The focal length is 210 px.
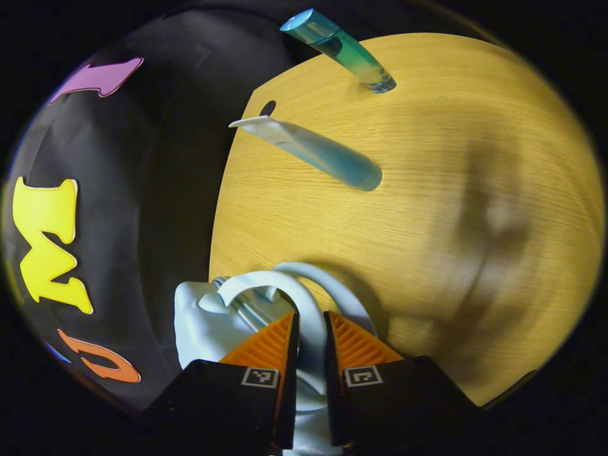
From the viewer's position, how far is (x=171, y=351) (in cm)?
37.4

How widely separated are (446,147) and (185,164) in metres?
0.464

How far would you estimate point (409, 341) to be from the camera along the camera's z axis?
0.140 m

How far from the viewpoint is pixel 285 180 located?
277 mm

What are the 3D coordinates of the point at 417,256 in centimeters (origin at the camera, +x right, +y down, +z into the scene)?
(9.7, 2.8, 15.0)

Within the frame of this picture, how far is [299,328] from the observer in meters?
0.117

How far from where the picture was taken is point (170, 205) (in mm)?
367

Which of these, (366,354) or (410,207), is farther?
(410,207)

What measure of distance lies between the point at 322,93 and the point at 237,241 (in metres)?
0.326

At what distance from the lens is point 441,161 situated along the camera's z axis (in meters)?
0.140

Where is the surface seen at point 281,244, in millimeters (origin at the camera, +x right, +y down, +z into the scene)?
(-31, 25, 269)

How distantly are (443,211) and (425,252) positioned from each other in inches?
1.69

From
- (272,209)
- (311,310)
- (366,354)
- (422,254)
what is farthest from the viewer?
(272,209)

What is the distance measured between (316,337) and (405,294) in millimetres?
94

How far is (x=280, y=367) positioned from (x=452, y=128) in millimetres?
244

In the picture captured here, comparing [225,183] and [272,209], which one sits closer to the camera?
[272,209]

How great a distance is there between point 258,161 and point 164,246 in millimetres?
294

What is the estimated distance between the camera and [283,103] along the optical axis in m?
0.315

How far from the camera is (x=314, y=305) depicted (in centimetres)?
12.7

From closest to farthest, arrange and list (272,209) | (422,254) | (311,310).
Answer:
1. (311,310)
2. (422,254)
3. (272,209)

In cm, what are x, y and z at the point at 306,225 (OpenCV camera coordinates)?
(0.3, -0.4, 24.2)

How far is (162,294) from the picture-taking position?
371 mm
